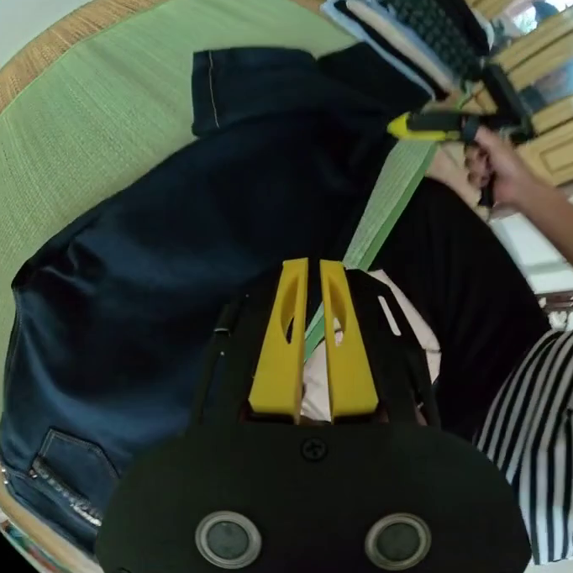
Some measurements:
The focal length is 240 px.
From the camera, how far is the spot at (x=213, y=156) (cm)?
26.9cm
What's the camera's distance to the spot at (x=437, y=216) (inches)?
13.1in
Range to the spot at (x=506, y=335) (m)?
0.248m
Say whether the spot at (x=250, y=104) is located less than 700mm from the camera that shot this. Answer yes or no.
yes
